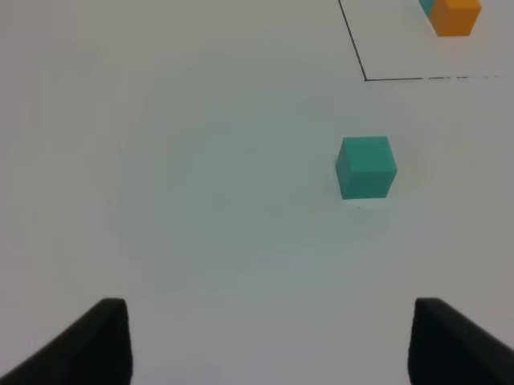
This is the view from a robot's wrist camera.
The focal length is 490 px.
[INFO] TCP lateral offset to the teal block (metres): right: 0.09
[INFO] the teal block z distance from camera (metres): 0.41
